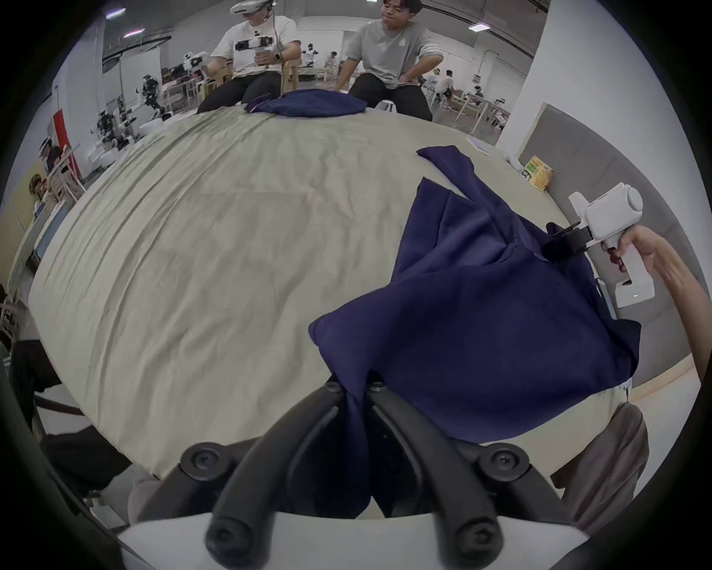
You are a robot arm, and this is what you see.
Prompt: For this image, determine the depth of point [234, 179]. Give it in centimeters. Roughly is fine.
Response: 29 centimeters

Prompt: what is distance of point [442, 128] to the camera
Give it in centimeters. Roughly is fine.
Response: 68 centimeters

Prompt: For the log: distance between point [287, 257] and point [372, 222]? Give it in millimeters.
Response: 121 millimeters

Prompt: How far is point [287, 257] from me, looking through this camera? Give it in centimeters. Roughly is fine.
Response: 22 centimeters

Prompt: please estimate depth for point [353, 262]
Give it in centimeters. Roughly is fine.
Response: 23 centimeters

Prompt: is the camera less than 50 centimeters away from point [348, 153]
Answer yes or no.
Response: yes

